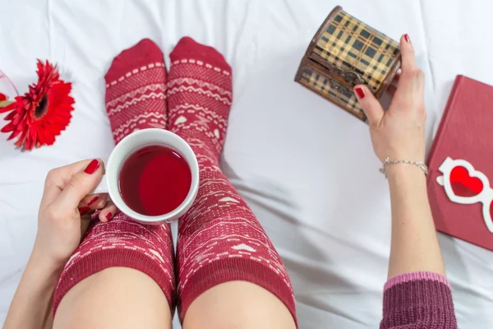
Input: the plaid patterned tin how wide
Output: 5.6 inches.
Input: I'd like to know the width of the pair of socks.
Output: 7.6 inches.
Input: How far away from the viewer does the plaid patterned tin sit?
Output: 35.2 inches.
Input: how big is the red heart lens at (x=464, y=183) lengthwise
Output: 2.0 inches.
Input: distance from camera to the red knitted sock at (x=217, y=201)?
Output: 35.1 inches.
